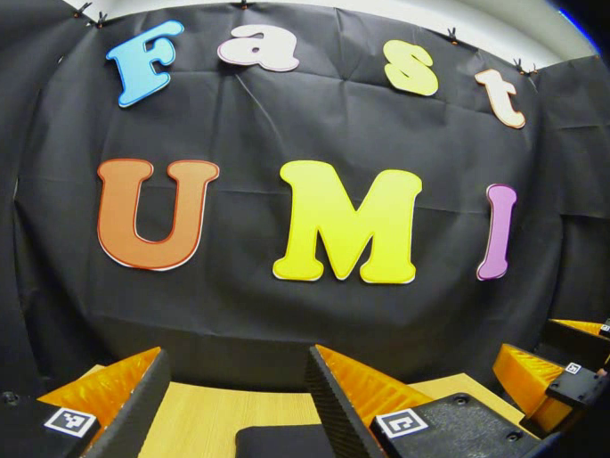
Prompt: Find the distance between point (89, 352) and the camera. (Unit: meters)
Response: Around 0.517 meters.

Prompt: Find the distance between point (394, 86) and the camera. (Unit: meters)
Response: Around 0.702 meters.

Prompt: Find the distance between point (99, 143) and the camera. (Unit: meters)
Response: Around 0.559 meters.

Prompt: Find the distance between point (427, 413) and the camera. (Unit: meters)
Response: Around 0.065 meters.

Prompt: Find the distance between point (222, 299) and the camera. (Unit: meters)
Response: Around 0.585 meters.

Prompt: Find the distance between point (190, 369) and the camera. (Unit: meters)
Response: Around 0.553 meters.

